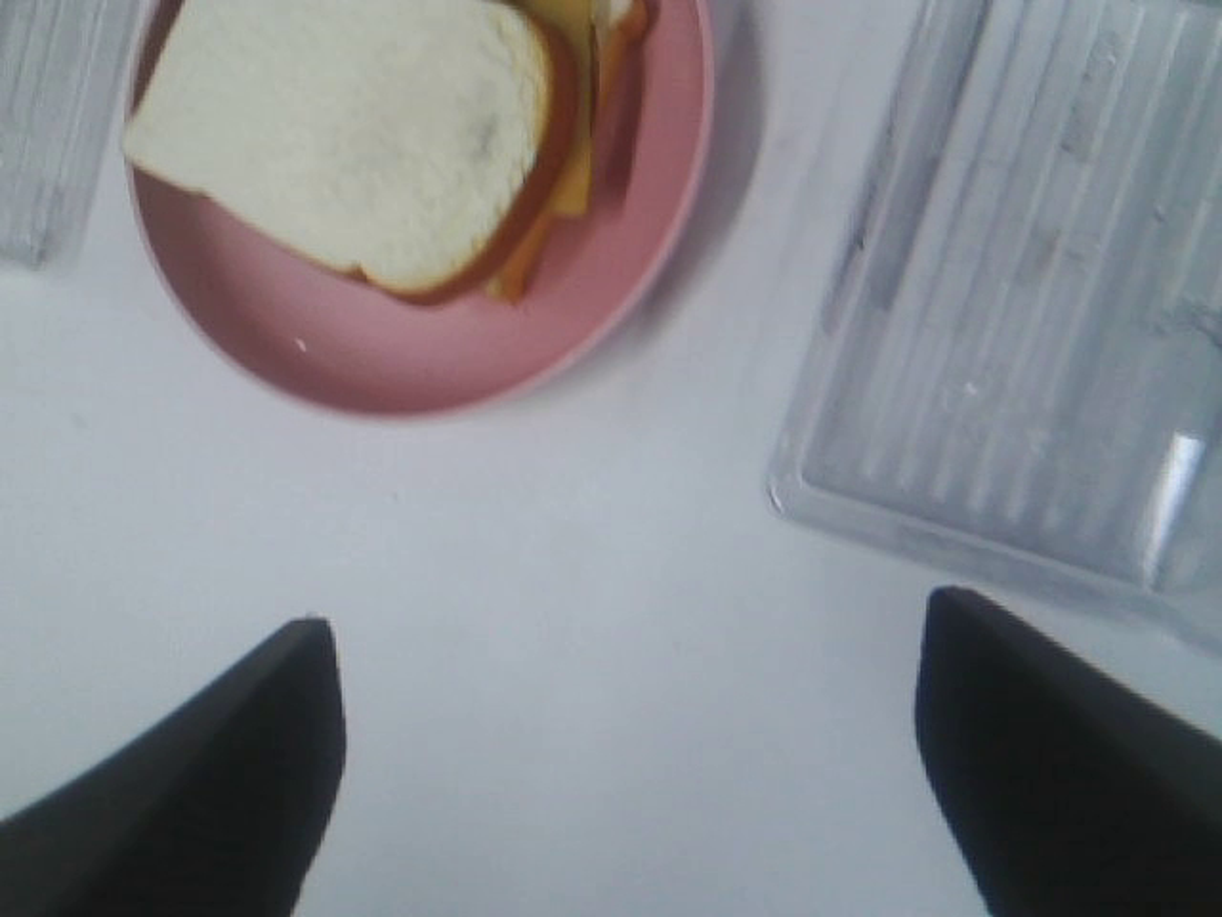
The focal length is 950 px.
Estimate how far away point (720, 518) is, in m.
0.316
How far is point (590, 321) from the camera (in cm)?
30.3
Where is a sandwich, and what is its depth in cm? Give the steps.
Position in the image: (405, 142)
Edge pixels: (126, 152), (592, 152)
Span in pixels = 592 - 126 = 466 px
Real span ≈ 15.0 cm
Distance = focal length · real span / span in pixels = 950 · 15.0 / 466 = 30.6 cm
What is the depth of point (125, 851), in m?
0.071
